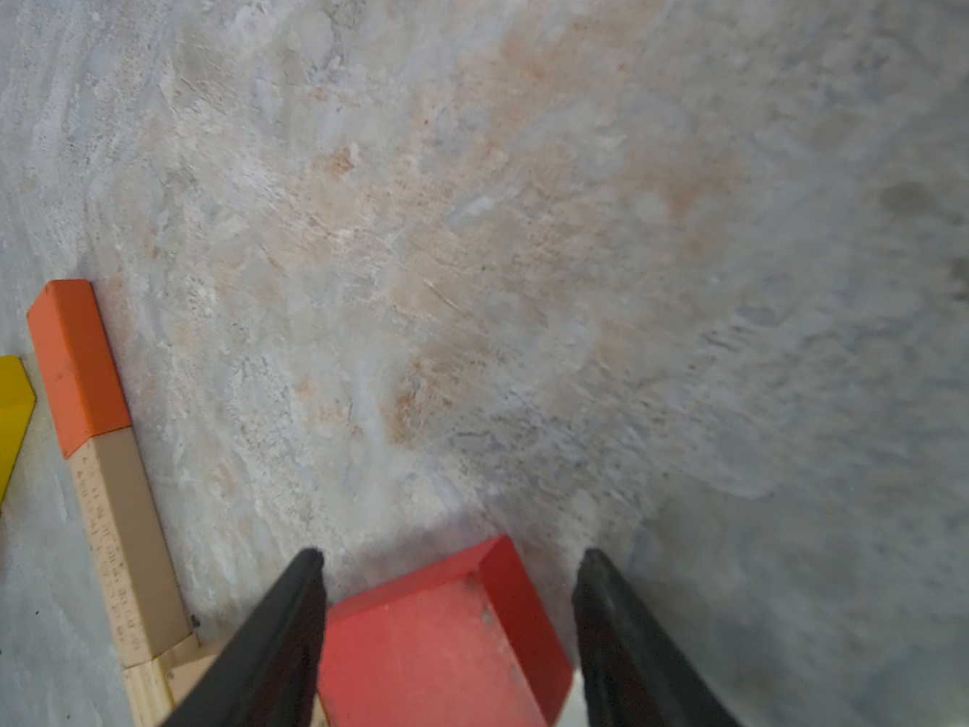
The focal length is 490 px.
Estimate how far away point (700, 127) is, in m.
0.083
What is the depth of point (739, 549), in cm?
8.4
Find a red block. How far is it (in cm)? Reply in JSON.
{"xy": [444, 654], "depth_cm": 10.1}
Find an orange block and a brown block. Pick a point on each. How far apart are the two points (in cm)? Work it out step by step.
Orange block: pixel (69, 341), depth ≈ 18.4 cm
Brown block: pixel (141, 594), depth ≈ 16.8 cm
Difference across the image ≈ 8.9 cm
Depth difference = 18.4 - 16.8 = 1.6 cm
Straight-line distance = sqrt(difference across the image^2 + depth difference^2) = sqrt(8.9^2 + 1.6^2) = 9.0 cm
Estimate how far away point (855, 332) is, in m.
0.074
